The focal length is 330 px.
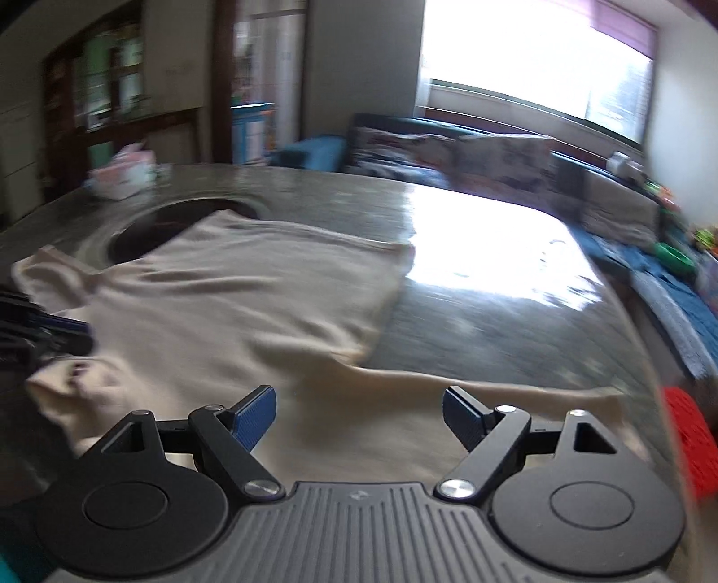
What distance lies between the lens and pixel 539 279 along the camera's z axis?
0.331m

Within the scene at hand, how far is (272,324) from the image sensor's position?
0.231 metres

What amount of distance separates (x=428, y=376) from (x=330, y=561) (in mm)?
165

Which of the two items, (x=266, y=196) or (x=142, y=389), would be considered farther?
(x=266, y=196)

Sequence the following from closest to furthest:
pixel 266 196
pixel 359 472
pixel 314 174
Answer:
1. pixel 359 472
2. pixel 266 196
3. pixel 314 174

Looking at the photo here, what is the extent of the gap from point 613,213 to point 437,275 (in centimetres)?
188.4

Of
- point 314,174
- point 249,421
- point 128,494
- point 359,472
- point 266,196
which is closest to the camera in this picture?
point 128,494

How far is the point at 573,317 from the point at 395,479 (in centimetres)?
24.5

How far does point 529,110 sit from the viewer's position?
68.34 inches

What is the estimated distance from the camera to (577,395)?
0.201 m

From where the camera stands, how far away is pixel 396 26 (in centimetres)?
146.3

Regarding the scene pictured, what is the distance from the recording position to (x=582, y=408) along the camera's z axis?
0.633 ft

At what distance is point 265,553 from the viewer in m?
0.042

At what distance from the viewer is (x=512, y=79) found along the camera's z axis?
1.651 meters

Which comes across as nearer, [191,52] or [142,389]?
[142,389]

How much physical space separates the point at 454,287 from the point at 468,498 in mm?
261

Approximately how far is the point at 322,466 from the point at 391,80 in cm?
215.7

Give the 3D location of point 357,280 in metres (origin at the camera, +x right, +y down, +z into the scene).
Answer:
(-0.002, -0.025, 0.282)

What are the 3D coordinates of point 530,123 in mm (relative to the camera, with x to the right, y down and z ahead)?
(1158, -1277, 1789)

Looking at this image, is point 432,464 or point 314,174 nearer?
point 432,464

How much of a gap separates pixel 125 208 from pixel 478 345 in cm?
51.4

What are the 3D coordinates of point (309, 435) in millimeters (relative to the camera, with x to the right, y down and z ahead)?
(-27, 68, 171)

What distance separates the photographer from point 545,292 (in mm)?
311
